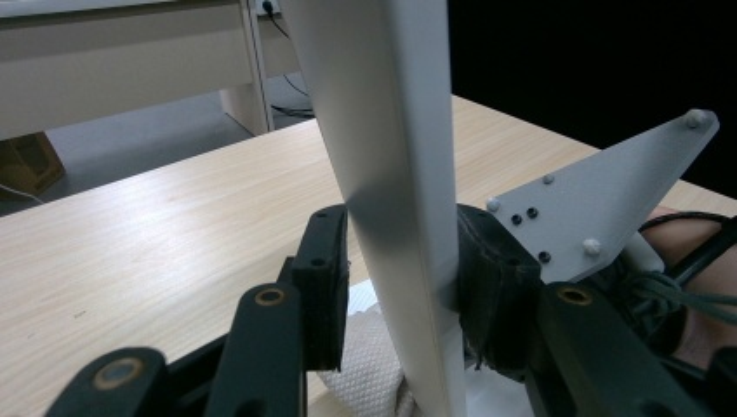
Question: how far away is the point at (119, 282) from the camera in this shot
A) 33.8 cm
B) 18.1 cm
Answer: A

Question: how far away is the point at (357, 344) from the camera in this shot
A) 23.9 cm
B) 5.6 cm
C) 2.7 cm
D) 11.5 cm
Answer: A

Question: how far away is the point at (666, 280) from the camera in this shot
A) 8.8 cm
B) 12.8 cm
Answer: B

